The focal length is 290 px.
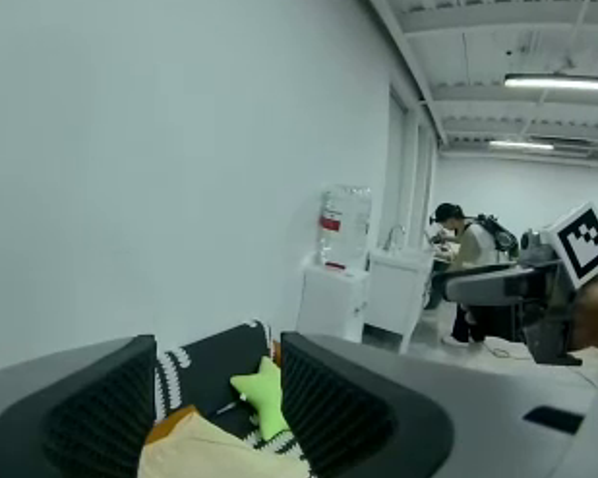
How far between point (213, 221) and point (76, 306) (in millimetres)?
533

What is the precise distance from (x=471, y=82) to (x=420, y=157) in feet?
4.786

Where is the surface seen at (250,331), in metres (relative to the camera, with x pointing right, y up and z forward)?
(-0.196, -0.405, 1.251)

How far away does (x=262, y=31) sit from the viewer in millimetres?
1034

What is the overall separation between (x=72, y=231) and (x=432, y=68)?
3964 mm

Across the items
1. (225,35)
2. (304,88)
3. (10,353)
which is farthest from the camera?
(304,88)

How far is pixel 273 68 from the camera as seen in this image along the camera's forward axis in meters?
1.137

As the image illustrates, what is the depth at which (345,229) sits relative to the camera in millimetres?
1590

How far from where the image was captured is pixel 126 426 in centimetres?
7.2

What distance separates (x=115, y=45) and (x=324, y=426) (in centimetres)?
87.6

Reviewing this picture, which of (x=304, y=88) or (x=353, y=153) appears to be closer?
(x=304, y=88)

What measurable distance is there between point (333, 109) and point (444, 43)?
78.11 inches

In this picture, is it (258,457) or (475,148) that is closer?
(258,457)

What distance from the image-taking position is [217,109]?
915mm

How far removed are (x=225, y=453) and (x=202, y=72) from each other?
116.3cm

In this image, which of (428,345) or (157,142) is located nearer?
(157,142)

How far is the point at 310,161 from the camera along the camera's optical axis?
1512 mm

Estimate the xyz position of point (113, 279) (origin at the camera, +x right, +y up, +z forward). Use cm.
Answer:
(-50.7, -13.1, 71.1)

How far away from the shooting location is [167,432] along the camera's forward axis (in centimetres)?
76.1

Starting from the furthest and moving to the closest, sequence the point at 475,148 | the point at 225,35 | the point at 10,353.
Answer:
the point at 475,148, the point at 225,35, the point at 10,353

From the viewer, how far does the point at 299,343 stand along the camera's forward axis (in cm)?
9.9

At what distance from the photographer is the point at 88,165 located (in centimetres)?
58.3

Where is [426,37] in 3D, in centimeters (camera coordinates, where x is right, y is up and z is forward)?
(138.1, 190.1, 252.1)
